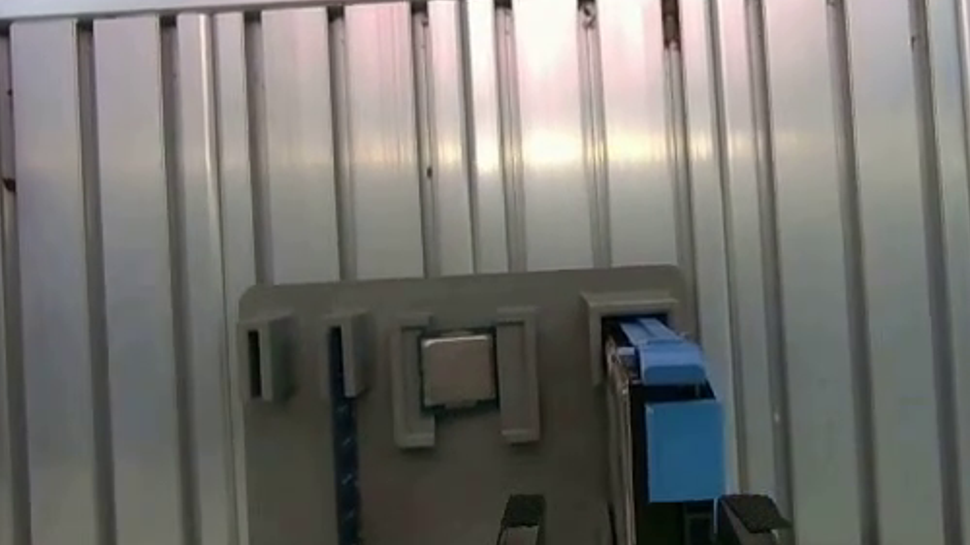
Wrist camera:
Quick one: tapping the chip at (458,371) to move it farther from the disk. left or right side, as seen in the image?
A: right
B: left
A
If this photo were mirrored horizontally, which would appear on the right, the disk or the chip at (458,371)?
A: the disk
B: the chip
B
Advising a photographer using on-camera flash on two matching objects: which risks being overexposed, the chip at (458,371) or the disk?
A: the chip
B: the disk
B
